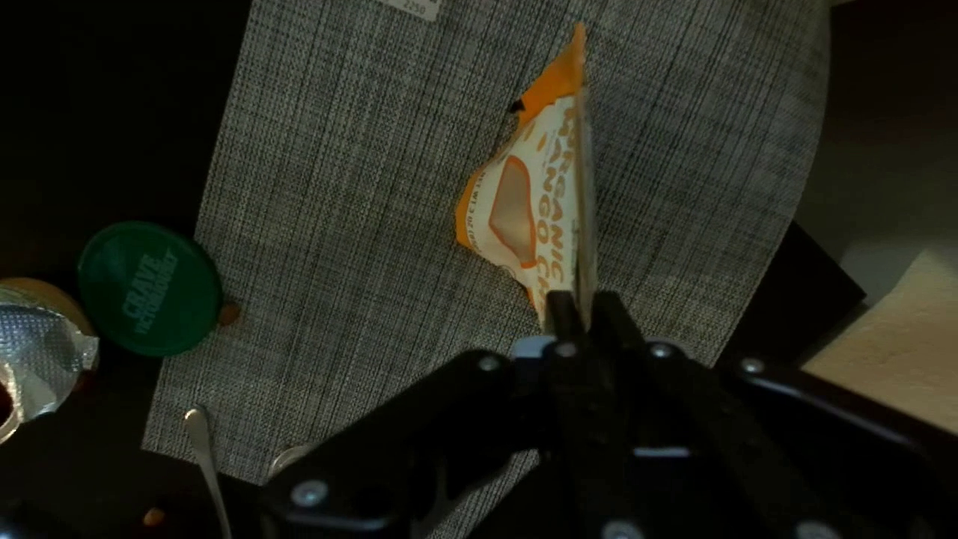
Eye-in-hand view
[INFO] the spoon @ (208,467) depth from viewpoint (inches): 14.9
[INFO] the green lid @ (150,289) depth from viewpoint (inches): 13.6
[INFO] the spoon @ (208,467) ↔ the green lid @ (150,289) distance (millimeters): 130
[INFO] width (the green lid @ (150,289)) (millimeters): 90
